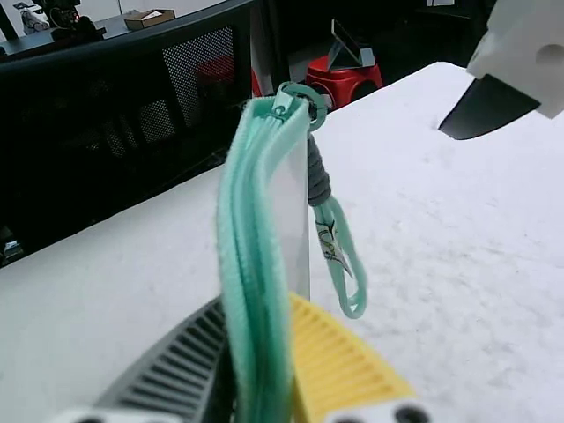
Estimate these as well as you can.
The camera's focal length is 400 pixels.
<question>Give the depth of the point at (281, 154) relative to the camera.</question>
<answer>Roughly 0.128 meters</answer>
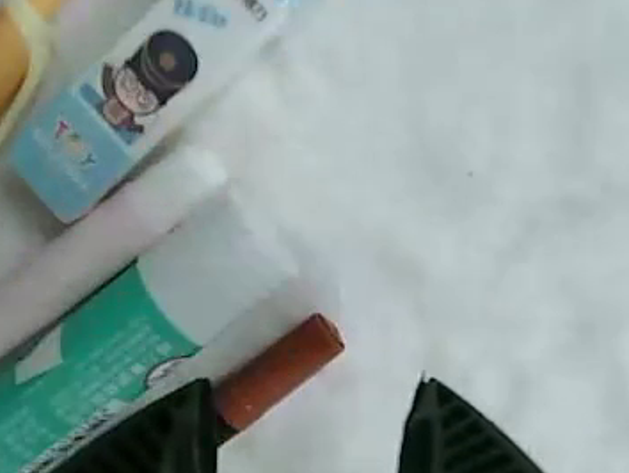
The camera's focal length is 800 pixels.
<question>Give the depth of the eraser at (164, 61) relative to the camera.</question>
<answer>Roughly 0.147 meters</answer>
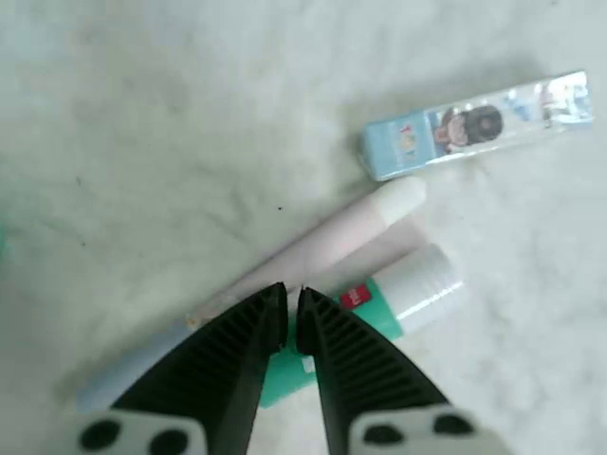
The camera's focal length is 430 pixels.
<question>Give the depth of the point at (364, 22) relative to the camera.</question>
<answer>Roughly 0.133 meters</answer>
